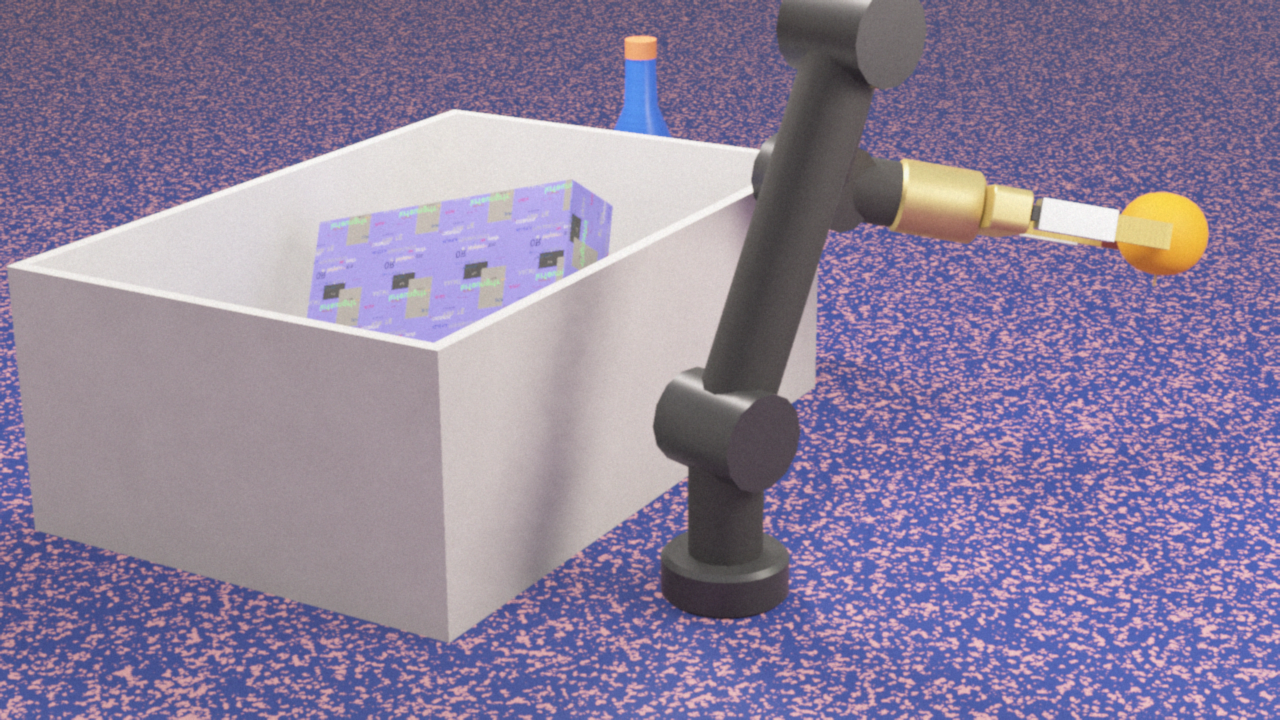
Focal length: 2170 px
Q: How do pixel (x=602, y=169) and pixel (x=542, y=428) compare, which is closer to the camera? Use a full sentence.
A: In the comparison between pixel (x=602, y=169) and pixel (x=542, y=428), the closer to the camera is pixel (x=542, y=428).
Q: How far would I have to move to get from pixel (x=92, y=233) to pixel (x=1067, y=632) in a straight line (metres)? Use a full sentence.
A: The direct distance between pixel (x=92, y=233) and pixel (x=1067, y=632) works out to 1.40 m.
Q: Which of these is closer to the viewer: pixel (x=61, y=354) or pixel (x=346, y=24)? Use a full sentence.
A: Of pixel (x=61, y=354) and pixel (x=346, y=24), the one in front from the camera's view is pixel (x=61, y=354).
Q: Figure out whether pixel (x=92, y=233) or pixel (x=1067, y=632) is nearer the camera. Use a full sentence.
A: Between pixel (x=1067, y=632) and pixel (x=92, y=233), the one that comes first in depth is pixel (x=1067, y=632).
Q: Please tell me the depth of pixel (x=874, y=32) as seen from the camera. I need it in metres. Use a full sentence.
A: Along the camera's viewing axis, pixel (x=874, y=32) is 1.51 m out.
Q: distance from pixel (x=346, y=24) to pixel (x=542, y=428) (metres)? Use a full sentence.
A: Measured in 3D, the distance from pixel (x=346, y=24) to pixel (x=542, y=428) is 2.26 m.
